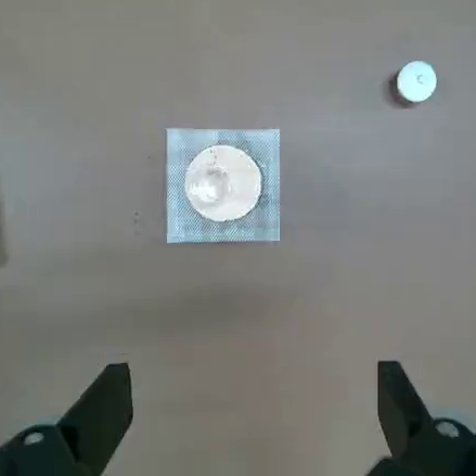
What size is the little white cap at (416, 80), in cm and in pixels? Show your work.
Actual size ≈ 5.3 cm
Opposite edges: (416, 61), (416, 102)
Apparent size = 102 − 61 = 41 px
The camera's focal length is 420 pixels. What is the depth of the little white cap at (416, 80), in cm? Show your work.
Depth = focal length × actual size / apparent size = 420 × 5.3 / 41 = 54.3 cm
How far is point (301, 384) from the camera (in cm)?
61.3
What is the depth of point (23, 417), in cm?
61.1
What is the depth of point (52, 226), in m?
0.59
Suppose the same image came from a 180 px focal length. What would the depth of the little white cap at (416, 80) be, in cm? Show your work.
Depth = focal length × actual size / apparent size = 180 × 5.3 / 41 = 23.3 cm
